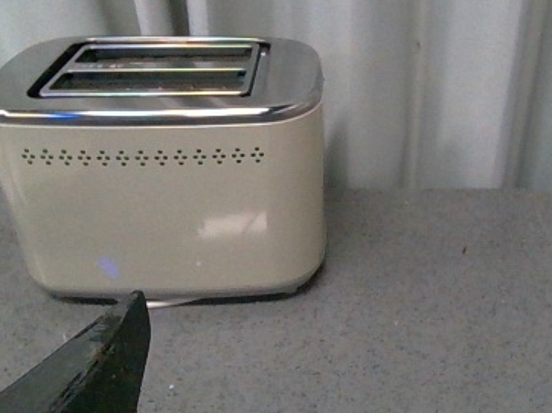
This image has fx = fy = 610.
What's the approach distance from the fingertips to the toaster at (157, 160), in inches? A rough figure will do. ~12 in
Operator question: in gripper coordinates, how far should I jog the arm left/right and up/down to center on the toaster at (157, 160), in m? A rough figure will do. left by 0.13 m and down by 0.14 m
